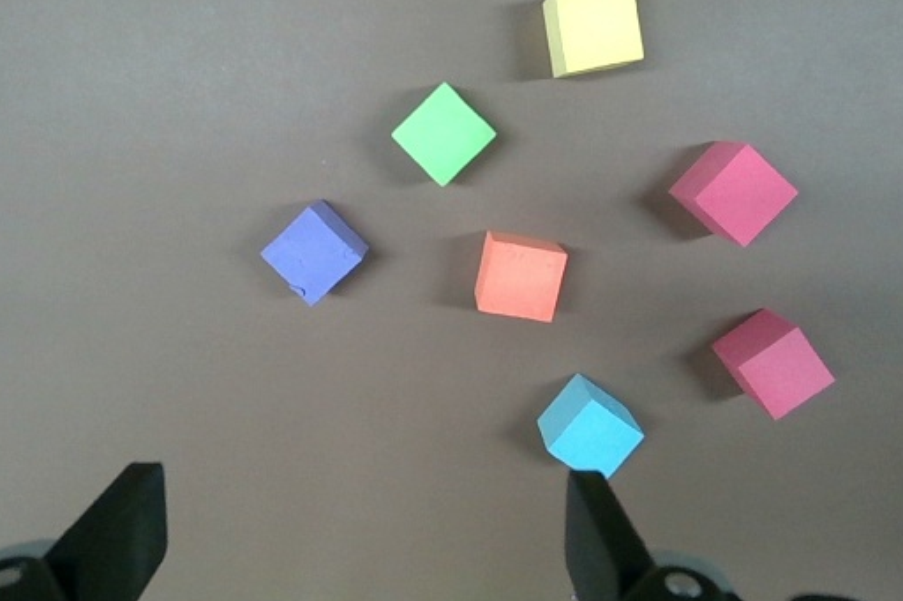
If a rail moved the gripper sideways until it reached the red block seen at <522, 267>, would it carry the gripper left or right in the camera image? right
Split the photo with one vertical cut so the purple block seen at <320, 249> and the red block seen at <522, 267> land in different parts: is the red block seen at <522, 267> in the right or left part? right
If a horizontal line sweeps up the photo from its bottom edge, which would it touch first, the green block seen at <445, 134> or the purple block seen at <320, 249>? the purple block
